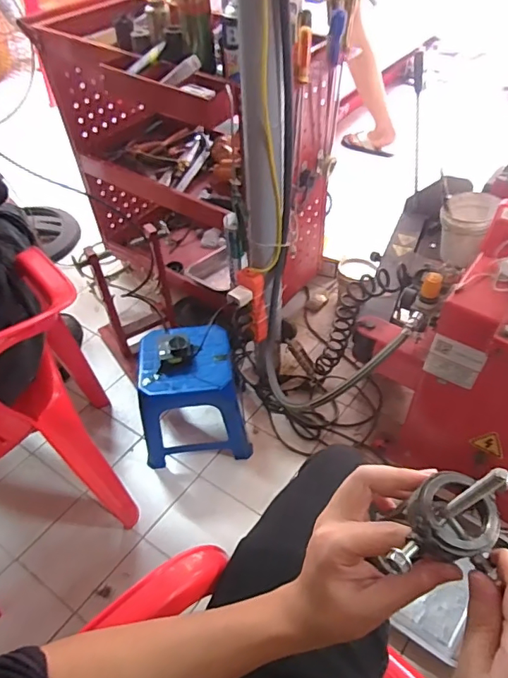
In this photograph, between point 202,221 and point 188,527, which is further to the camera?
point 202,221

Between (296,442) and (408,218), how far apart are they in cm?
67.0

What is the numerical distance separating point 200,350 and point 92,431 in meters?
0.473

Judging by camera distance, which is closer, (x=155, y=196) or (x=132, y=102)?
(x=132, y=102)

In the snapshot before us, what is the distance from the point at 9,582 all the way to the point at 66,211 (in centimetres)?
147.9

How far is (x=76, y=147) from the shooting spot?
64.09 inches

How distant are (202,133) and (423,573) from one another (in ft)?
5.170

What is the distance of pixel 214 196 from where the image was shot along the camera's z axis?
1454mm

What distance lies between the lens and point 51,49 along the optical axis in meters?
1.455

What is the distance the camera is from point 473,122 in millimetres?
2536

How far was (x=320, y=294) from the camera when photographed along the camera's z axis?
1.727 m

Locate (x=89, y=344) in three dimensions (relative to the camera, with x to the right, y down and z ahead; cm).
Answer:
(-53.6, 3.0, 163.8)

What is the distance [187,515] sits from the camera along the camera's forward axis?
1151 millimetres

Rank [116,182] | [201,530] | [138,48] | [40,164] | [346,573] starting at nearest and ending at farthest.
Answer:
[346,573] < [201,530] < [138,48] < [116,182] < [40,164]

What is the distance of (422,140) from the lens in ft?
8.022

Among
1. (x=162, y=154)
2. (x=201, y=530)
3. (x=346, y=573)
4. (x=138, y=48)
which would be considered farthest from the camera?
(x=162, y=154)

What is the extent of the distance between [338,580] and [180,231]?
170.1 cm

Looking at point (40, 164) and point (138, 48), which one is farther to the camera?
point (40, 164)

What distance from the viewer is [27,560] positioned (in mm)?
1106

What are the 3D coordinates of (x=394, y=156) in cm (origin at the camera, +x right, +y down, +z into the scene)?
(69.1, -86.3, 246.6)

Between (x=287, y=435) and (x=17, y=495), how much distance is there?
2.295 feet

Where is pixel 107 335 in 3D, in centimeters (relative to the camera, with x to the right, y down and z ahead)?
(-45.4, 0.0, 156.4)

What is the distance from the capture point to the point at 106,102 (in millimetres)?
1624
